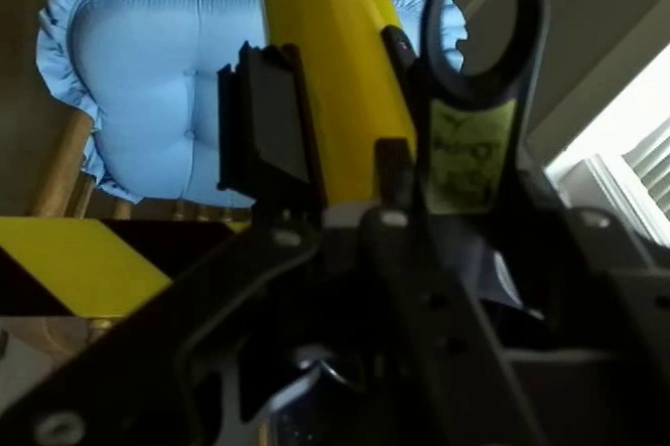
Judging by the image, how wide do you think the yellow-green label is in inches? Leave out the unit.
0.6
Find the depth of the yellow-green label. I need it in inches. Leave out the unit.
5.7
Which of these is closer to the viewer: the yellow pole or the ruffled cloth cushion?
yellow pole
